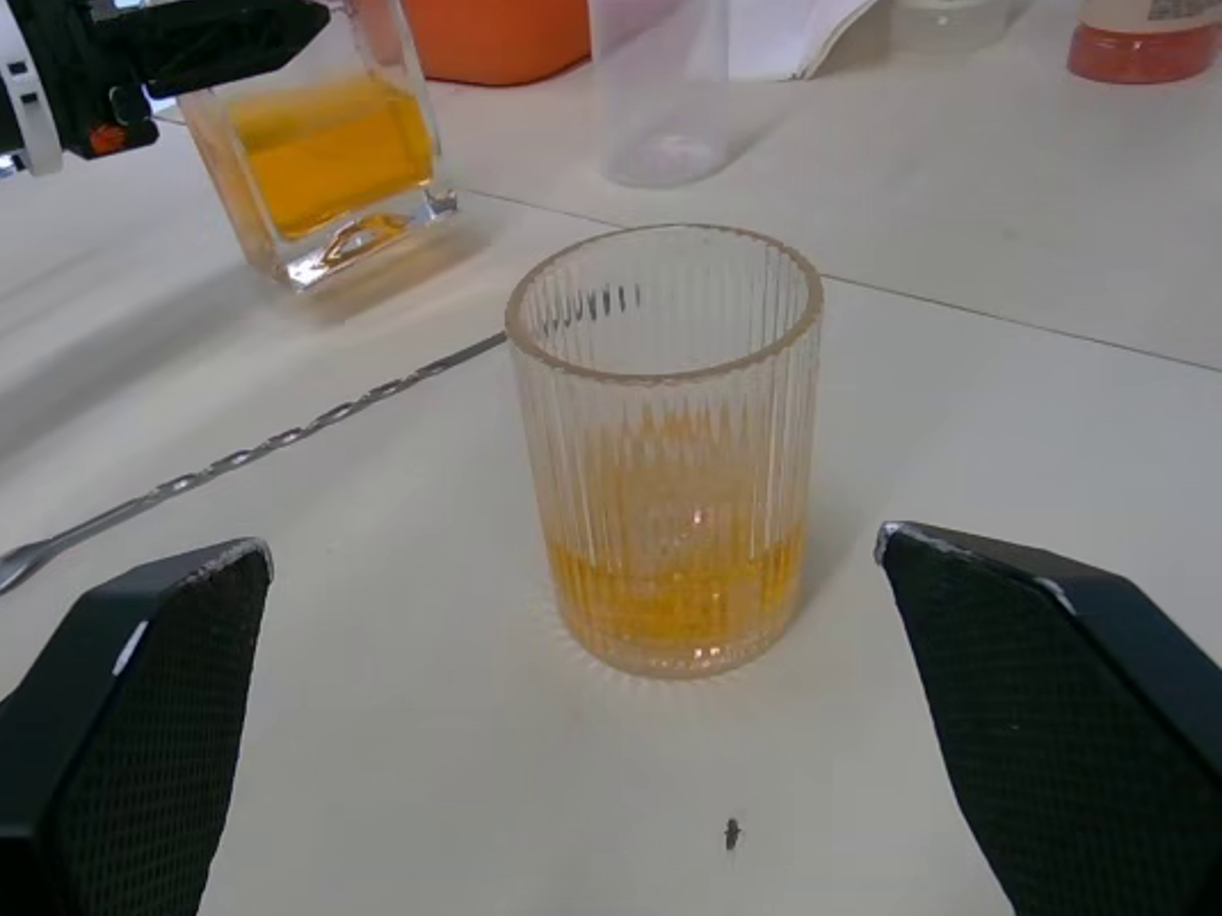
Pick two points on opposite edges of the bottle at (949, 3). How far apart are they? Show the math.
Actual size ≈ 6.1 cm
Opposite edges: (894, 3), (1008, 3)
Size in the image = 1008 - 894 = 114 px
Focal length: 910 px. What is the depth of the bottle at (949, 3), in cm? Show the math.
Distance = focal length · actual size / size in the image = 910 · 6.1 / 114 = 48.7 cm
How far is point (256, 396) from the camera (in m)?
0.358
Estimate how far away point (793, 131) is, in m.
0.469
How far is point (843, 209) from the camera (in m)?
0.395
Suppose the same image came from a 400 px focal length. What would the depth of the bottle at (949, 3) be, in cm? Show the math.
Distance = focal length · actual size / size in the image = 400 · 6.1 / 114 = 21.4 cm
